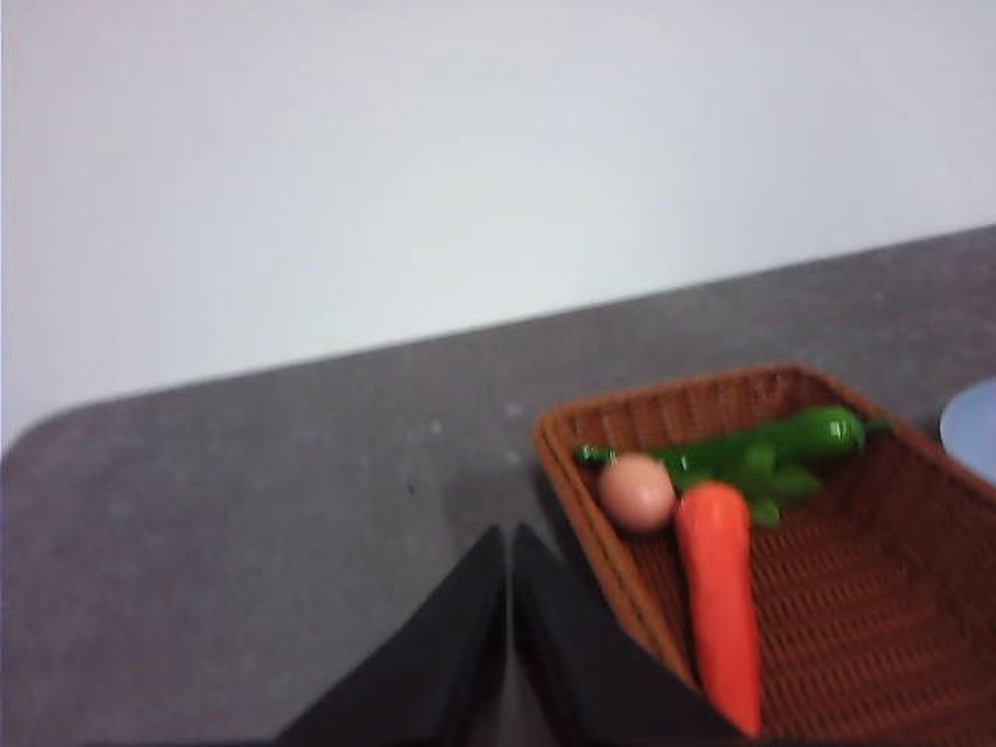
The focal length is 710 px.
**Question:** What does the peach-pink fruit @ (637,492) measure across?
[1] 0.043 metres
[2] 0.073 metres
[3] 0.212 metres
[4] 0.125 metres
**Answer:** [1] 0.043 metres

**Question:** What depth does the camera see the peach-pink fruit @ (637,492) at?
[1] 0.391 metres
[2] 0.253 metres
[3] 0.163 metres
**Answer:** [1] 0.391 metres

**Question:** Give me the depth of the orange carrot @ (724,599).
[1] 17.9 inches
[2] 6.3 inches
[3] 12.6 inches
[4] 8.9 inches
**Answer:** [3] 12.6 inches

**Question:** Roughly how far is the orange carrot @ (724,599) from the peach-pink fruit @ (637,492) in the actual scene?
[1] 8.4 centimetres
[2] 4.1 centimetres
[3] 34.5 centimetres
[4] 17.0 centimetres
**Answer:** [1] 8.4 centimetres

